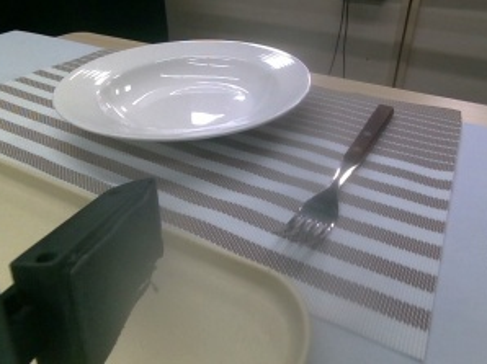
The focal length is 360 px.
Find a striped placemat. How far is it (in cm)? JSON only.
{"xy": [237, 180], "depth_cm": 24.7}
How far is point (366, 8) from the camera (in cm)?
133.4
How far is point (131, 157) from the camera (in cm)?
26.7
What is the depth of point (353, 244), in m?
0.203
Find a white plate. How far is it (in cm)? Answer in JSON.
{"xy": [193, 90], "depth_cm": 35.6}
